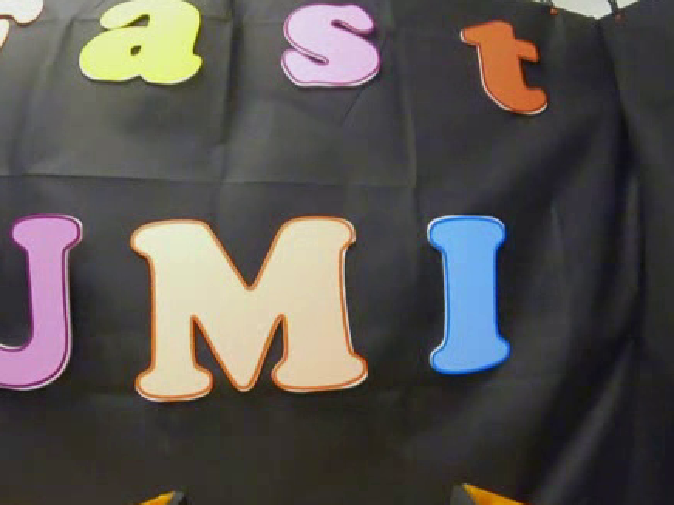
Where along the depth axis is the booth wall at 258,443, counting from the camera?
68.3 centimetres

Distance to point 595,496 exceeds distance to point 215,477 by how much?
17.1 centimetres

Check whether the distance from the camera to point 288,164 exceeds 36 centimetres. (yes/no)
yes

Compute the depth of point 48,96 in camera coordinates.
68.3 centimetres

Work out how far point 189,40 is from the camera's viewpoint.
75.6 centimetres

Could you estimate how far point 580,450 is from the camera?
79.9 centimetres

